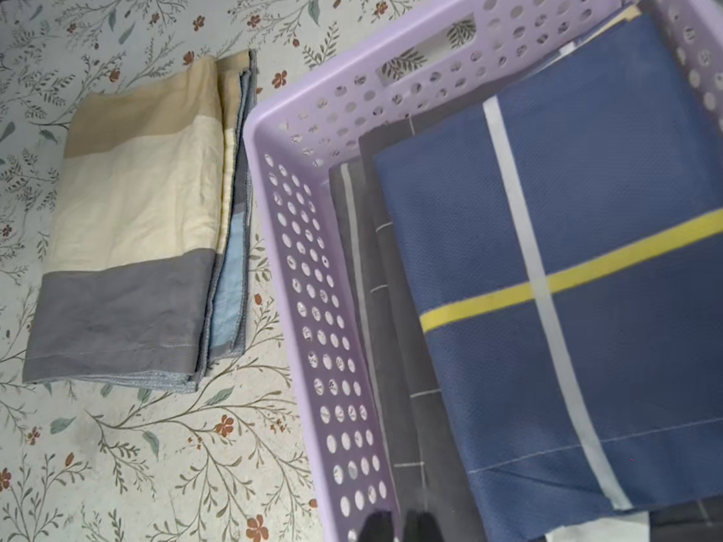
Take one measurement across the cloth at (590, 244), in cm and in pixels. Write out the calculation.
Actual span ≈ 20.9 cm
Edge pixels: (536, 75), (673, 504)
Span in pixels = √((673 - 536)² + (504 - 75)²) = 450 px
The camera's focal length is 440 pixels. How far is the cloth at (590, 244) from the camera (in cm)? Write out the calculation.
Depth = focal length · actual span / span in pixels = 440 · 20.9 / 450 = 20.4 cm
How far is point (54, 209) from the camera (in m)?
0.470
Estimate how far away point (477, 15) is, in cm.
26.5
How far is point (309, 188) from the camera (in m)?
0.322
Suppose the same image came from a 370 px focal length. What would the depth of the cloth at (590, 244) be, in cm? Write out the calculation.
Depth = focal length · actual span / span in pixels = 370 · 20.9 / 450 = 17.2 cm
